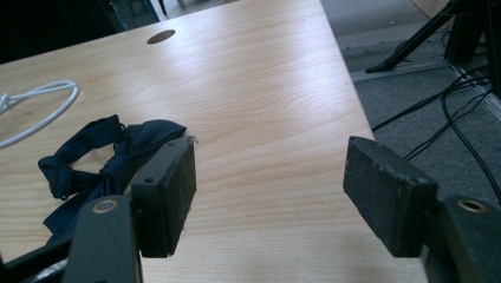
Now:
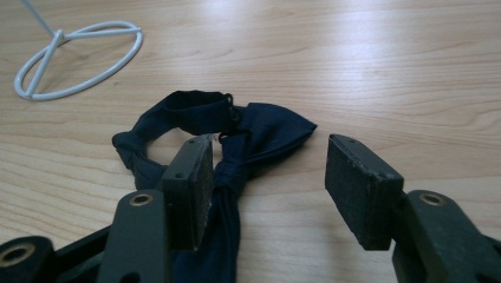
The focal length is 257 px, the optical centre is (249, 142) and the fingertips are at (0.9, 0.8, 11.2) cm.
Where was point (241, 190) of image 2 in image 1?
[129, 177]
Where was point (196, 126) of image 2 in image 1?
[98, 143]
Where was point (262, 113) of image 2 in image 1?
[148, 125]
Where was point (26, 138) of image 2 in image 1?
out of view
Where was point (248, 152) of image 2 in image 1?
[130, 151]
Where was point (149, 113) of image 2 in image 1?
[69, 141]
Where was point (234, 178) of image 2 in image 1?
[116, 169]
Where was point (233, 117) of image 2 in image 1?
[121, 130]
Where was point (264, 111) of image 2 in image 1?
[149, 124]
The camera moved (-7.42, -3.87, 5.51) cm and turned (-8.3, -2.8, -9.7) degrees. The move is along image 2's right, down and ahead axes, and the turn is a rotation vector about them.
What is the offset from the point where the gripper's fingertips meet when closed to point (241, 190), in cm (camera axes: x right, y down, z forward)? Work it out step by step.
Match in image 1: (129, 177)
Lens distortion: small
Corrected for the turn = (129, 177) rotated by (8.3, 2.8, 9.7) degrees = (143, 120)
Disparity in x = 143 - 241 = -98 px
Pixels from centre = 143 - 249 = -106 px
Depth = (focal length * move right - pixels from centre * move ahead) / disparity = (257 * (-7.42) - (-106) * 5.51) / (-98) = (-1906.94 - (-584.06)) / (-98) = -1322.88 / (-98) = 13.5 cm
Right of the camera = (x - centre x) * depth / focal length = (241 - 249) * 13.5 / 257 = -0.4 cm
Down from the camera = (y - centre y) * depth / focal length = (190 - 142) * 13.5 / 257 = 2.5 cm
Offset = (right, down, depth) - fingertips = (-0.4, 2.5, 13.5) - (0.9, 0.8, 11.2) = (-1.3, 1.7, 2.3) cm
Between the fingers? no
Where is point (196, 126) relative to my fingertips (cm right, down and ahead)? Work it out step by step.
Match in image 1: (98, 143)
Lens distortion: small
Corrected for the turn = (98, 143) rotated by (8.3, 2.8, 9.7) degrees = (117, 82)
Disparity in x = 117 - 196 = -79 px
Pixels from centre = 117 - 249 = -132 px
Depth = (focal length * move right - pixels from centre * move ahead) / disparity = (257 * (-7.42) - (-132) * 5.51) / (-79) = (-1906.94 - (-727.32)) / (-79) = -1179.62 / (-79) = 14.9 cm
Right of the camera = (x - centre x) * depth / focal length = (196 - 249) * 14.9 / 257 = -3.1 cm
Down from the camera = (y - centre y) * depth / focal length = (126 - 142) * 14.9 / 257 = -0.9 cm
Offset = (right, down, depth) - fingertips = (-3.1, -0.9, 14.9) - (0.9, 0.8, 11.2) = (-4.0, -1.7, 3.7) cm
Between the fingers? no
